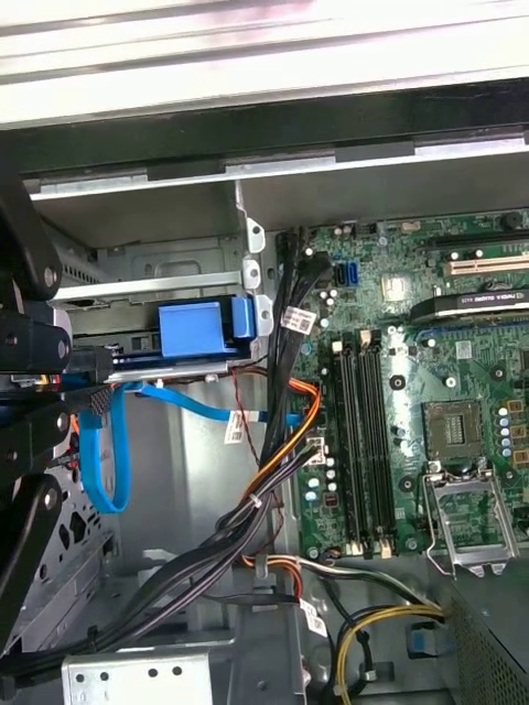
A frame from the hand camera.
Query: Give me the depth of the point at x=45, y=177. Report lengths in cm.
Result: 17.7
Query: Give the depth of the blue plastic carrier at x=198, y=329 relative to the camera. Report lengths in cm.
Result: 18.6
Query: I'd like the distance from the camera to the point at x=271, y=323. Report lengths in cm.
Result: 18.5
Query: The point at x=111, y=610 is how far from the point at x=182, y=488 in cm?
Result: 9.4
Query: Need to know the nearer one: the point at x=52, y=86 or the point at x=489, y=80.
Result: point at x=489, y=80
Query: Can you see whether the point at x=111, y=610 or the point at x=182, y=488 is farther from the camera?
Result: point at x=182, y=488
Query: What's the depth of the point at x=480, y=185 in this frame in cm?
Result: 26.5
